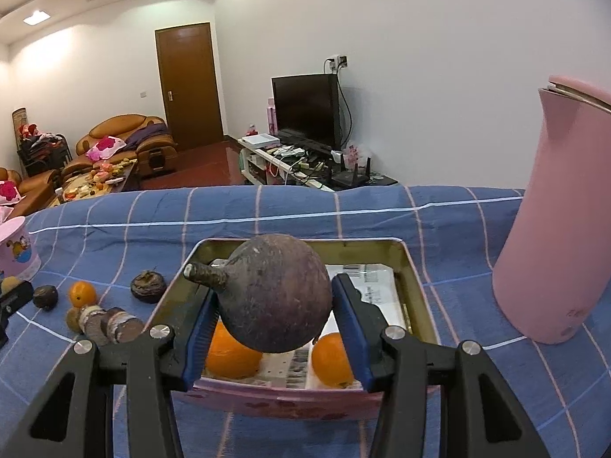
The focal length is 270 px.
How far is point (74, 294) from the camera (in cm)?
22.4
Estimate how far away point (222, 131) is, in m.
4.415
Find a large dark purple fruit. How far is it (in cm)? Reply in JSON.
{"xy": [276, 298], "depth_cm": 8.5}
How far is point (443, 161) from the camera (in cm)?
102.0
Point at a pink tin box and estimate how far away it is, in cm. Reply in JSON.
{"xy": [417, 294], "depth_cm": 18.2}
